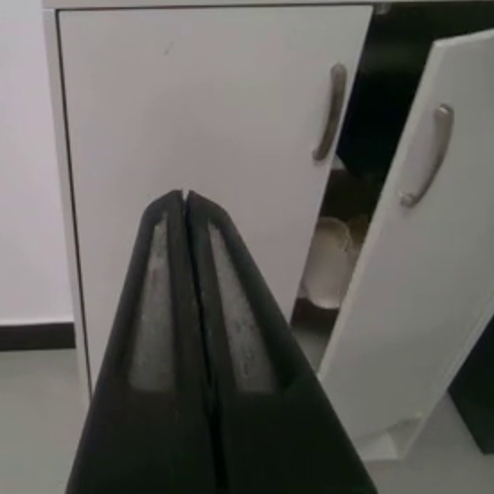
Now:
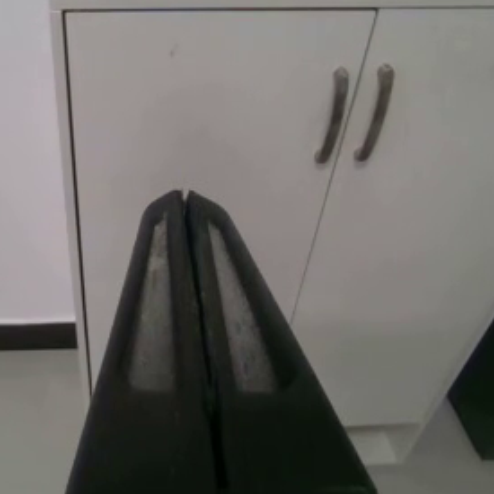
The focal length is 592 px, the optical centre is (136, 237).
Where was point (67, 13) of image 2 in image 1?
[60, 12]
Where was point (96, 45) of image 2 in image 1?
[90, 44]
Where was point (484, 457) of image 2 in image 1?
[485, 451]
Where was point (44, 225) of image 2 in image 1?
[41, 225]
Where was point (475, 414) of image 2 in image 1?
[475, 408]
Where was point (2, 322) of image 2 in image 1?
[1, 323]
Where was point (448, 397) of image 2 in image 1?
[448, 392]
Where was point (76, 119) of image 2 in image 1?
[71, 119]
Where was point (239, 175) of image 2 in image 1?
[236, 173]
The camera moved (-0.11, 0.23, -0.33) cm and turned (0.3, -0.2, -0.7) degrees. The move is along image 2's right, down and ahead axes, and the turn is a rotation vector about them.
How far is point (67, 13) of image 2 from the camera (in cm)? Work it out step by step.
Match in image 1: (60, 12)
Lens distortion: small
With the camera's turn undone = (60, 12) rotated by (-0.3, 0.2, 0.7) degrees = (65, 15)
Parallax in x = 65 − 67 = -2 px, too small to triangulate
Estimated depth ≈ 36.6 cm
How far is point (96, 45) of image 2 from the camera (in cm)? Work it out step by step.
Match in image 1: (90, 44)
Lens distortion: small
With the camera's turn undone = (90, 44) rotated by (-0.3, 0.2, 0.7) degrees = (94, 47)
Parallax in x = 94 − 96 = -2 px, too small to triangulate
Estimated depth ≈ 38.3 cm
